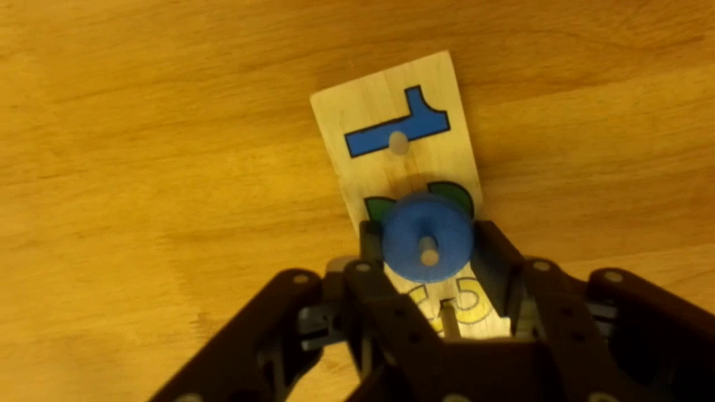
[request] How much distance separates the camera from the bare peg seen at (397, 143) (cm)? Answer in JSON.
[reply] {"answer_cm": 16.3}
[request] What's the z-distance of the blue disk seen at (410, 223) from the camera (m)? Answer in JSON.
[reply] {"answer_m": 0.156}
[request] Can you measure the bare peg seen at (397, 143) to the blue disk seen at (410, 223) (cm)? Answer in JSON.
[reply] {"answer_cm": 3.3}
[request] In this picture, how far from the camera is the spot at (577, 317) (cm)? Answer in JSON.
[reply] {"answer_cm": 9.5}
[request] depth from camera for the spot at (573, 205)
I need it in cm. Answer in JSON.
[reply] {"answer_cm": 17.4}
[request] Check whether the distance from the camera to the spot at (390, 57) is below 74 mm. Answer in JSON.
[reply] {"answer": false}
